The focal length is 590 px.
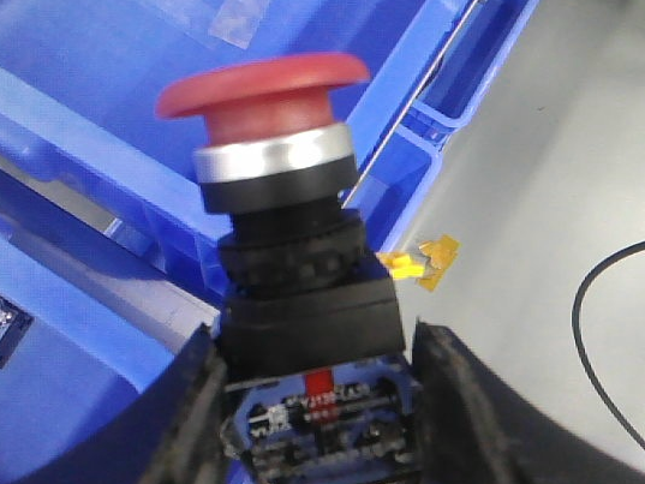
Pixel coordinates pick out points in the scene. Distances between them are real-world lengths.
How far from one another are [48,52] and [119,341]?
263 mm

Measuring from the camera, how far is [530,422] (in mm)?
78

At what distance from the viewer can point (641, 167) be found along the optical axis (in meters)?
1.29

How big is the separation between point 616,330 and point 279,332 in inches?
47.13

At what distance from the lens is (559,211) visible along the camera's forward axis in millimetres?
1242

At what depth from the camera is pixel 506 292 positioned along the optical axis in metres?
1.18

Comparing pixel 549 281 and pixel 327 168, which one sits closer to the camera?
pixel 327 168

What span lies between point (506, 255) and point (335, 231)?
1158 mm

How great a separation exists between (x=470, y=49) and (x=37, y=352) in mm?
991

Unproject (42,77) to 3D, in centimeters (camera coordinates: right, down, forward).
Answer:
(-18.5, -10.9, 39.3)

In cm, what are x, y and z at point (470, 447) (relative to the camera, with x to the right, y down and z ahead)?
(1.9, 2.7, 7.8)

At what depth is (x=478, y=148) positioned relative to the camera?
1.29m

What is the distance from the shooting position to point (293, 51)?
430mm

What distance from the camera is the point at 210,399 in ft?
0.29

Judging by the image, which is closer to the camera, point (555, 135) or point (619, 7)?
point (555, 135)

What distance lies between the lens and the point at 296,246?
10.4 centimetres

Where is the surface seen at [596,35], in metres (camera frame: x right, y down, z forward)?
(0.652, -0.492, 1.420)

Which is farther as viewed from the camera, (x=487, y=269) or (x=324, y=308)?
(x=487, y=269)

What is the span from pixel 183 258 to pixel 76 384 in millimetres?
99

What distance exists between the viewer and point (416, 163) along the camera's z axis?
0.92 meters

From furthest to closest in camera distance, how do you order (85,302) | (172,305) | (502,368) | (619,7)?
(619,7)
(502,368)
(172,305)
(85,302)

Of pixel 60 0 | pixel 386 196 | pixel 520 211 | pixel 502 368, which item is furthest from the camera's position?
pixel 520 211

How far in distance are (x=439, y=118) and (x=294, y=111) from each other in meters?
0.86
